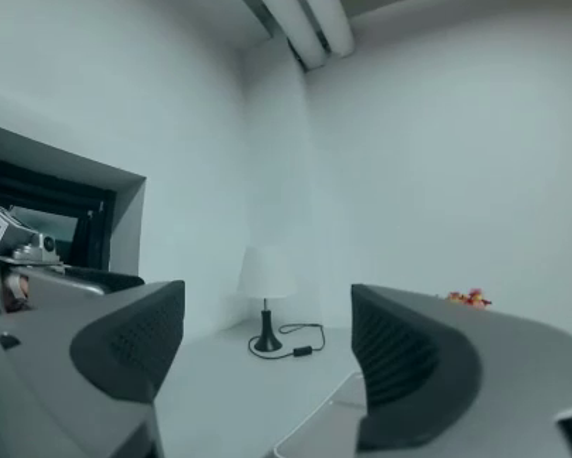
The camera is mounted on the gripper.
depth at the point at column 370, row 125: 43.1 inches
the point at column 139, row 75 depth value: 23.1 inches
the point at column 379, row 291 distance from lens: 3.4 inches
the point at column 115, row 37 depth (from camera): 18.1 inches
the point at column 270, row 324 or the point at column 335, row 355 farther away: the point at column 270, row 324
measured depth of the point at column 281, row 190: 43.0 inches
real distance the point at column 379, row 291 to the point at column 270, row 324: 29.7 inches
